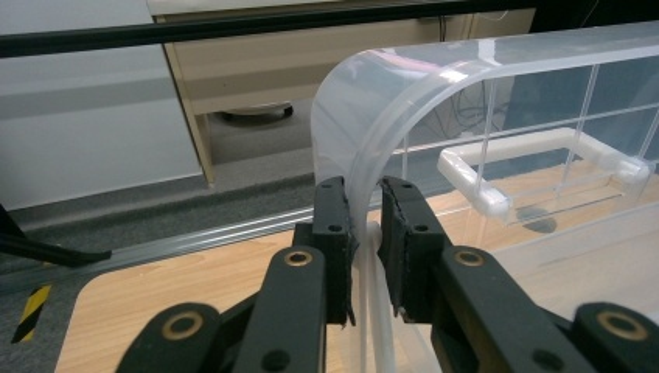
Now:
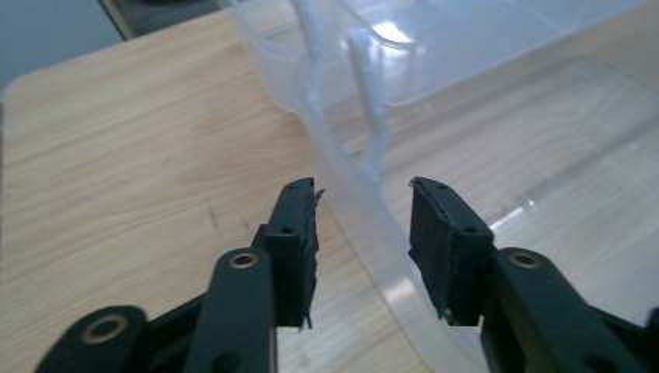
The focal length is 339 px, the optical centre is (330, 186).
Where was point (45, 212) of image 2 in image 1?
out of view
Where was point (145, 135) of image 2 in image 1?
out of view
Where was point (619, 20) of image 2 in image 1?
out of view
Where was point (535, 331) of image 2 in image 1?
on the gripper
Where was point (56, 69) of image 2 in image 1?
[133, 272]
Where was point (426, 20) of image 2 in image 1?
hidden
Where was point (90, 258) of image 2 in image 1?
out of view
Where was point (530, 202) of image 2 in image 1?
out of view
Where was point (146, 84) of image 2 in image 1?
hidden
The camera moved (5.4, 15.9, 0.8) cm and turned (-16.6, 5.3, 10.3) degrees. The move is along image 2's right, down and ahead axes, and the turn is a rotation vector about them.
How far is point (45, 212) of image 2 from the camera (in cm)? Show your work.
In image 1: out of view, so can't triangulate
Estimated depth ≈ 26.6 cm
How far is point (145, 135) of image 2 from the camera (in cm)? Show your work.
In image 1: out of view, so can't triangulate
Estimated depth ≈ 30.6 cm
